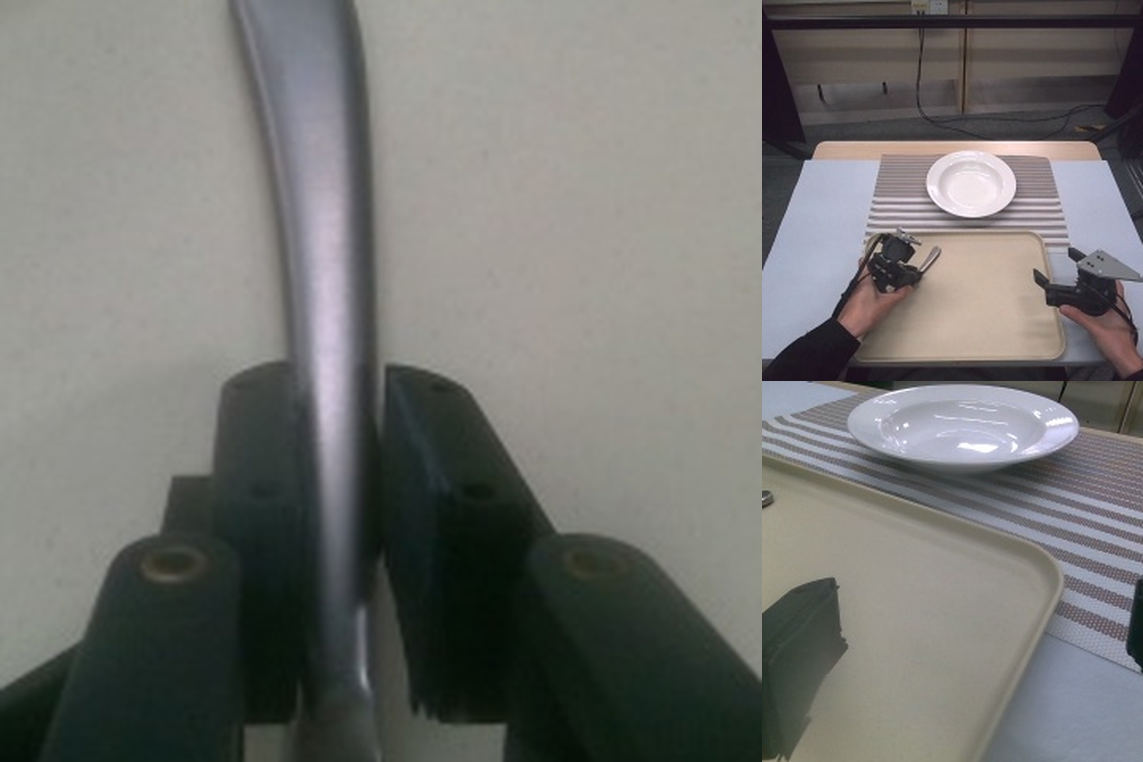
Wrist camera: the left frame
straight-line distance the smooth grey handle located at (x=310, y=173) to the spot at pixel (x=520, y=379) - 4.4 centimetres
the smooth grey handle located at (x=310, y=173) depth estimate - 10.2 centimetres
the spot at pixel (x=70, y=444) observed depth - 10.7 centimetres
closer: the spot at pixel (x=230, y=386) or the spot at pixel (x=695, y=226) - the spot at pixel (x=230, y=386)
camera depth of the spot at pixel (x=264, y=74) - 10.8 centimetres
the spot at pixel (x=51, y=157) z-depth - 11.4 centimetres
line length the spot at pixel (x=588, y=111) to the spot at pixel (x=230, y=386) - 7.4 centimetres
viewer distance to the spot at pixel (x=588, y=111) - 13.5 centimetres
